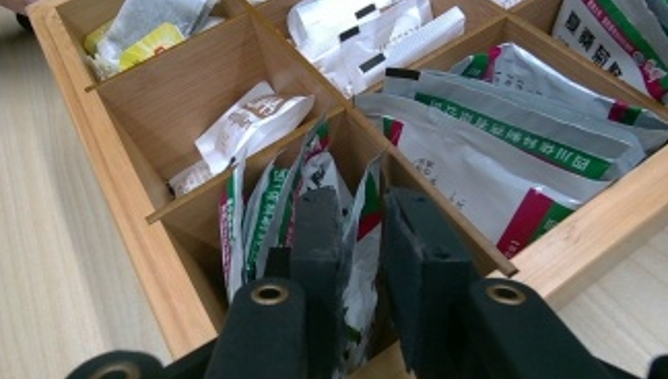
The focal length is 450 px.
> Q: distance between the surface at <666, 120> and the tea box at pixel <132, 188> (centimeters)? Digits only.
16
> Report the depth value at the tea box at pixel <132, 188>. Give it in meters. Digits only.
0.14
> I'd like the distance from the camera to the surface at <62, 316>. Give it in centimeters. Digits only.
20
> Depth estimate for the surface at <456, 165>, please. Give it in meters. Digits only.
0.14
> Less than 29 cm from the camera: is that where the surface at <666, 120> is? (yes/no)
yes
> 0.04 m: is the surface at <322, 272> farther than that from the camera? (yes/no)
yes
